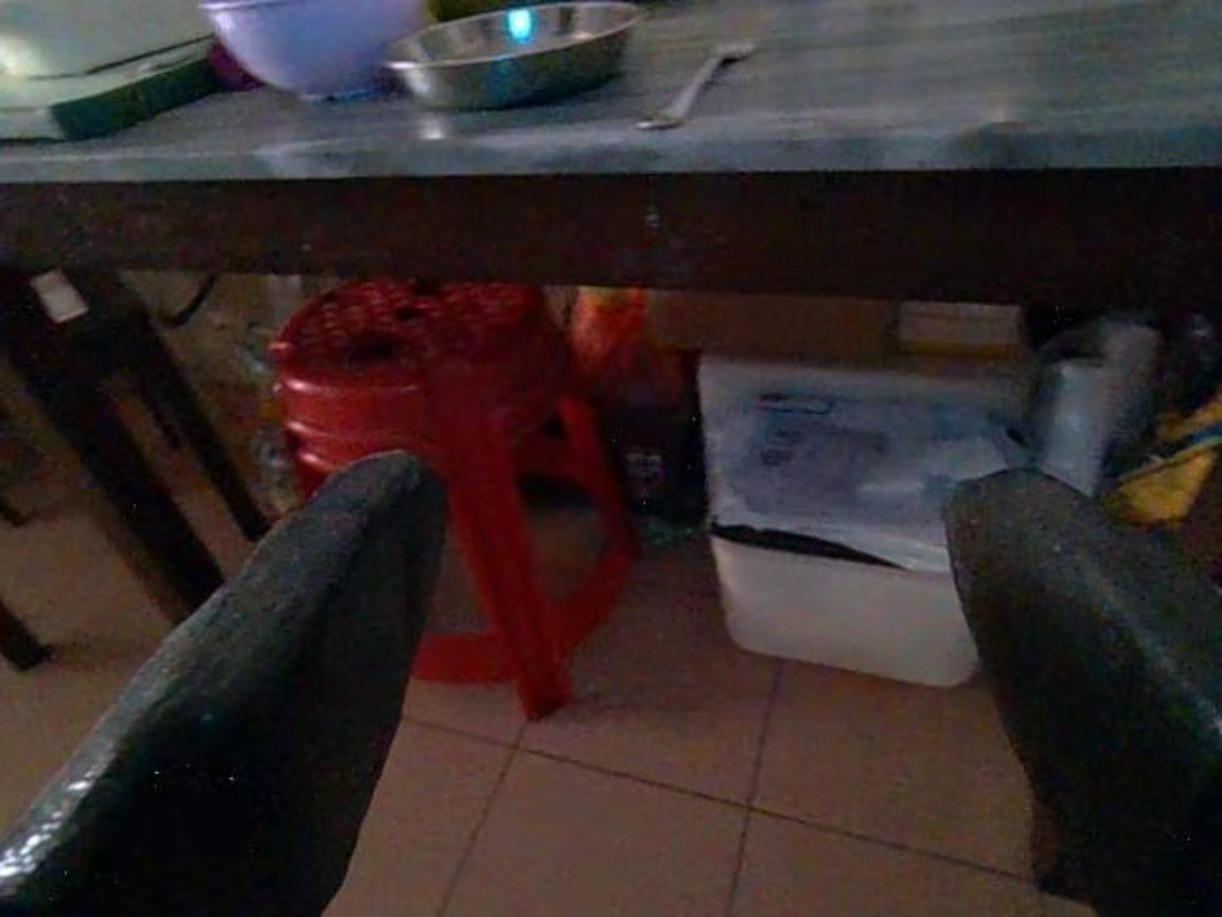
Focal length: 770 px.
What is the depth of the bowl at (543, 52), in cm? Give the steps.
Actual size: about 13.5 cm
Endpoints: (395, 75), (627, 39)
Size in pixels = sqrt((627 - 395)^2 + (75 - 39)^2) = 235 px
Distance from the camera = focal length * actual size / size in pixels = 770 * 13.5 / 235 = 44.2 cm
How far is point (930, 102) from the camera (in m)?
0.346
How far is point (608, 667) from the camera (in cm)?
100.5
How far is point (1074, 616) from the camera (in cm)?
7.3
